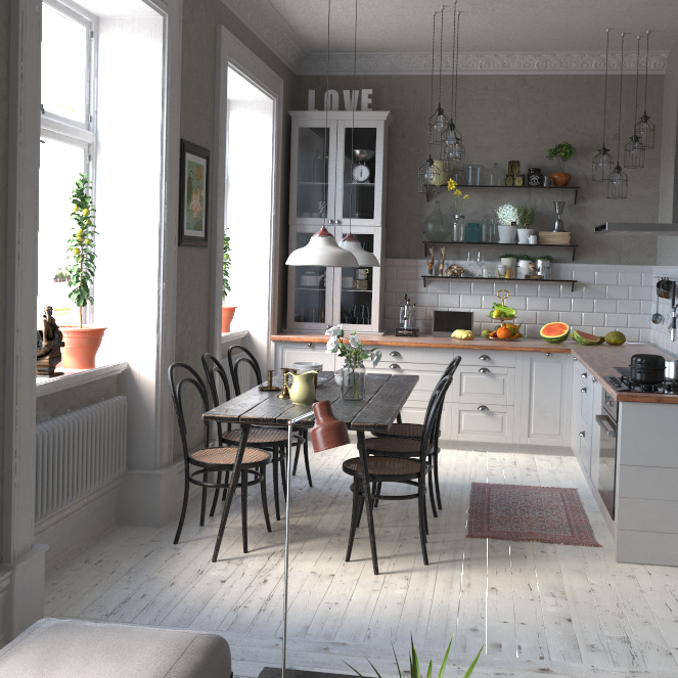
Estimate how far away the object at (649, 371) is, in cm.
474.7
